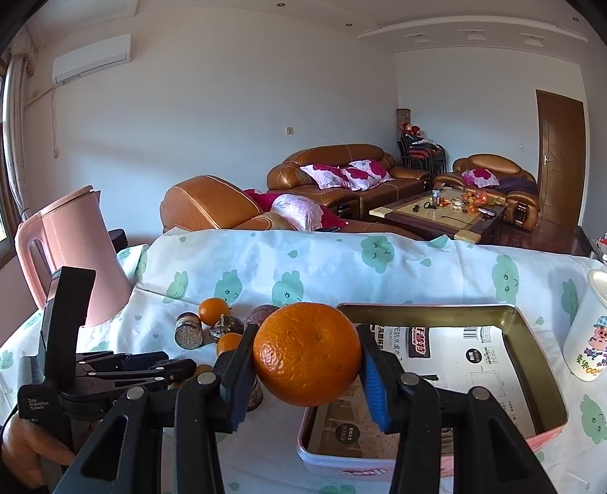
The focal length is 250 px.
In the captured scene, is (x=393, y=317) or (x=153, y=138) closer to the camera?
(x=393, y=317)

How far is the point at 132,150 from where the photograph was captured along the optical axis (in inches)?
69.20

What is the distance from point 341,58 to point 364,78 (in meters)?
0.57

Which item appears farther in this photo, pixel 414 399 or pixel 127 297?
pixel 127 297

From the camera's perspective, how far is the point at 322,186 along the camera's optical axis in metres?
2.34

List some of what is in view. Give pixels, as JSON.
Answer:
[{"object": "white mug", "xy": [598, 323]}, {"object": "pink kettle", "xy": [76, 254]}, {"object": "pink tin box", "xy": [546, 376]}]

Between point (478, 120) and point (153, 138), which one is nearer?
point (153, 138)

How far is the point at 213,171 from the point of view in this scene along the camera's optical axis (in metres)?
2.33

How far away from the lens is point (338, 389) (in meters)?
0.09

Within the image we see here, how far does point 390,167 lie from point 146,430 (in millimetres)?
3794

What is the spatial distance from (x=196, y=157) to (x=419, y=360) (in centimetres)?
250.7

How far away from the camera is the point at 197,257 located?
14.71 inches

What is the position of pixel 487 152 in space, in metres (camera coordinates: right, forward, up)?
(2.988, 3.023, 1.620)

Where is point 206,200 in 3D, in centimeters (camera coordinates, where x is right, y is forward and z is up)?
(-50.6, 121.7, 25.0)

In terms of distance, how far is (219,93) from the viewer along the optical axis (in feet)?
6.94

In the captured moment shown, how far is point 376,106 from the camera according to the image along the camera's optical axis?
11.781 feet

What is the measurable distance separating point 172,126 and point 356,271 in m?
2.41

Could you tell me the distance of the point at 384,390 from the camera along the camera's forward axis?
6.8 centimetres
